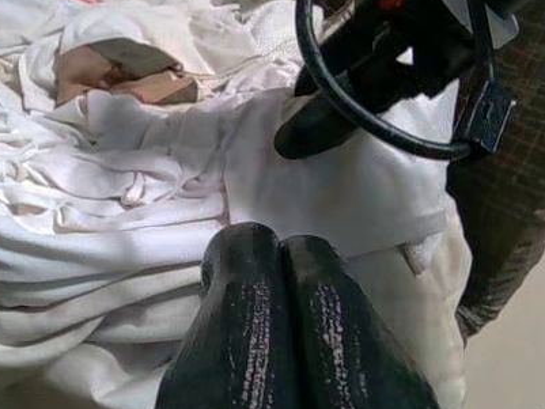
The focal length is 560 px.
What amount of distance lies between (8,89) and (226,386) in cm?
37.1

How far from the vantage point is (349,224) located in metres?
0.306

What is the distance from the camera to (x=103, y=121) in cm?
33.1

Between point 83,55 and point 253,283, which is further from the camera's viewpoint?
point 83,55

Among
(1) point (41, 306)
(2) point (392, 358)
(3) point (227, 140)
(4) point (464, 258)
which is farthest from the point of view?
(4) point (464, 258)

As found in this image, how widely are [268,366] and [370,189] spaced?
249 millimetres

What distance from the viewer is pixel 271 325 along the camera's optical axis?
0.224 ft

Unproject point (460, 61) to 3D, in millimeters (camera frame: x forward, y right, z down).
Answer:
(236, 77, -59)

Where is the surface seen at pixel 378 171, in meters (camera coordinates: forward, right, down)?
(0.300, 0.056, -0.017)

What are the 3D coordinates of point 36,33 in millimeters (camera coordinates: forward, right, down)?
(390, -173, -125)

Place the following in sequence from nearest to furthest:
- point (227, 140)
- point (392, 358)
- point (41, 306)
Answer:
point (392, 358)
point (41, 306)
point (227, 140)

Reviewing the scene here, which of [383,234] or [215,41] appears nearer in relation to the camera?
[383,234]

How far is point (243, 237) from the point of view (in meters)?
0.090

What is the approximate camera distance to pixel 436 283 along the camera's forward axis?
1.234 feet

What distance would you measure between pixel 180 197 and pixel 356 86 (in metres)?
0.113

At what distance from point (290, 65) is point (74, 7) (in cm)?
17.4

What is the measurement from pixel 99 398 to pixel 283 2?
0.364 metres

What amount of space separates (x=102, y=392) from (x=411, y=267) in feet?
0.625

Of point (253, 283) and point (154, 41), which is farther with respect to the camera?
point (154, 41)

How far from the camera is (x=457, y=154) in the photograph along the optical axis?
0.177 metres

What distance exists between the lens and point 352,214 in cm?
30.6

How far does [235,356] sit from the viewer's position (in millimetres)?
63

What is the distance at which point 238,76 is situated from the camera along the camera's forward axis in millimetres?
408
